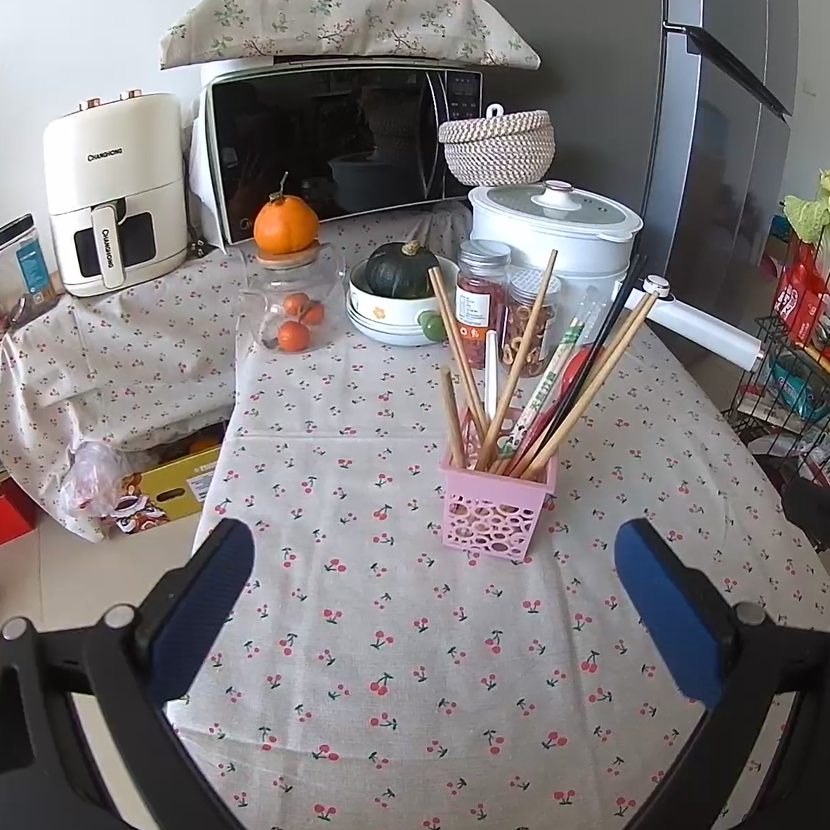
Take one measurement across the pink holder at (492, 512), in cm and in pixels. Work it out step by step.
True size ≈ 7.1 cm
Opposite edges: (444, 503), (542, 508)
Size in pixels = √((542 − 444)² + (508 − 503)²) = 98 px
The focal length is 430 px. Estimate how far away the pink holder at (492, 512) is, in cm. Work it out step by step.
Depth = focal length × true size / size in pixels = 430 × 7.1 / 98 = 31.2 cm
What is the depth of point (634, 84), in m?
0.528
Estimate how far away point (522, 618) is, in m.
0.290
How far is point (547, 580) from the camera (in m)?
0.314
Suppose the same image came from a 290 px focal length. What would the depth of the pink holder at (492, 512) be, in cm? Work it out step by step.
Depth = focal length × true size / size in pixels = 290 × 7.1 / 98 = 21.0 cm
